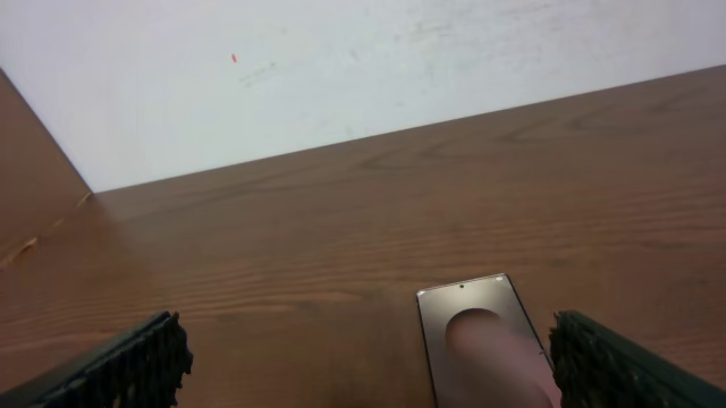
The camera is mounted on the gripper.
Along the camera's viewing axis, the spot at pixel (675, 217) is 32.3 centimeters out.
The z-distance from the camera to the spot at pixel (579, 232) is 33.2 centimeters.
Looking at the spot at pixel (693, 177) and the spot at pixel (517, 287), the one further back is the spot at pixel (693, 177).
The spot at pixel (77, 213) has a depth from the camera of 60.1 centimeters.
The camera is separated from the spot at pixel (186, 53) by 54.2 centimeters.
